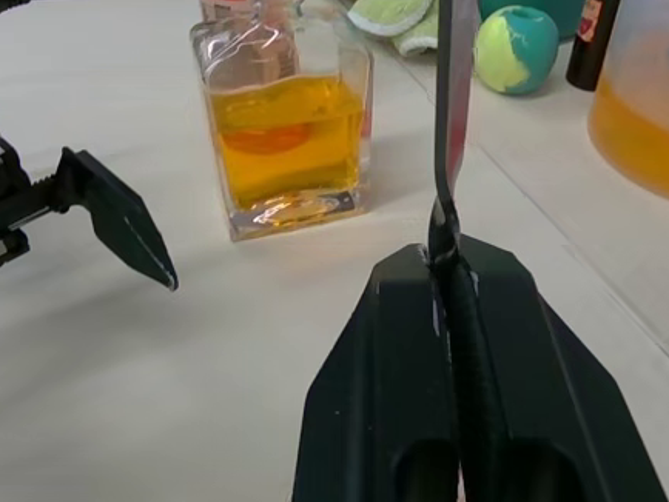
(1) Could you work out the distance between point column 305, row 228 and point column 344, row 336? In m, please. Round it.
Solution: 0.30 m
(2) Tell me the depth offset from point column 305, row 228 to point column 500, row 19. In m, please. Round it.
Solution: 0.07 m
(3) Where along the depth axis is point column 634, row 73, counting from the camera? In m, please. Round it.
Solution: 0.38 m
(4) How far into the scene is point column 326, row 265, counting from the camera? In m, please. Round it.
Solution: 0.35 m
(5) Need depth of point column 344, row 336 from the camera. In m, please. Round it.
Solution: 0.08 m
